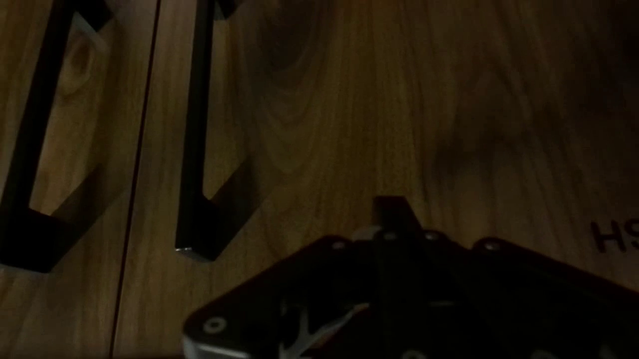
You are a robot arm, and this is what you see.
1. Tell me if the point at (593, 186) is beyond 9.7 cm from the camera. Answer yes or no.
Yes
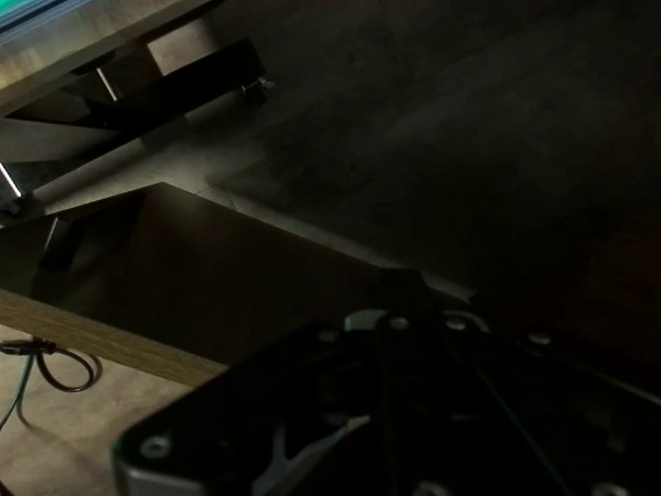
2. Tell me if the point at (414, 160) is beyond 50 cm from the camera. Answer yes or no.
Yes
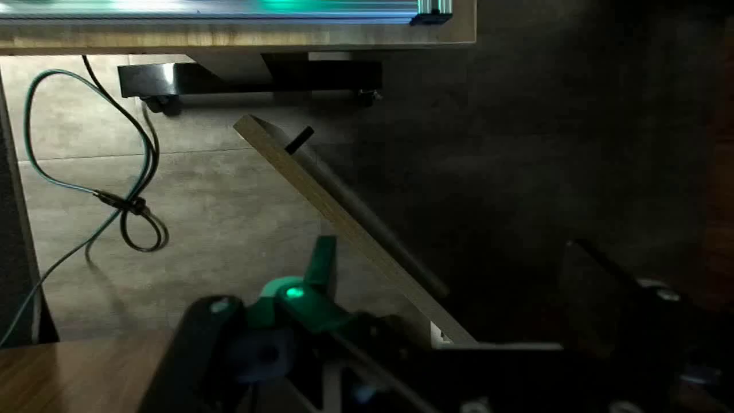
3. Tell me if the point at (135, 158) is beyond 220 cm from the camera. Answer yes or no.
No
